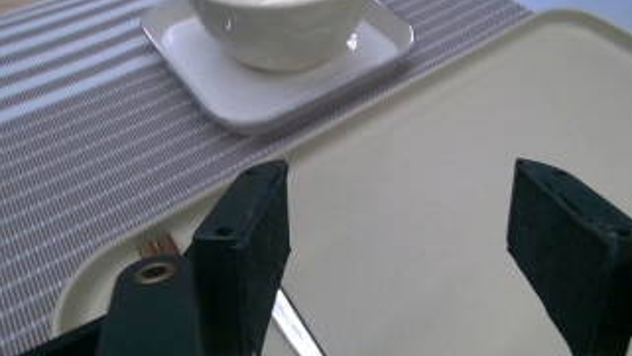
> distance camera the point at x=398, y=221
Measure in millimetres. Tell me briefly.
The depth is 213 millimeters.
> Guess how far the shiny spoon handle at x=306, y=351 is from the lens. Measure in millimetres. Tell me briefly.
The depth is 178 millimeters.
> How much greater is the camera distance to the point at x=308, y=97 than to the point at x=591, y=205 (millimetres)? Tell me briefly.
About 181 millimeters.
> Identify whichever of the point at x=254, y=136 and the point at x=593, y=22 lies farther from the camera. Tell me briefly.
The point at x=593, y=22 sits farther back.
> distance from the point at x=398, y=221 to the shiny spoon handle at x=306, y=351 (millimetres)? Tell me briefly.
About 76 millimeters apart.
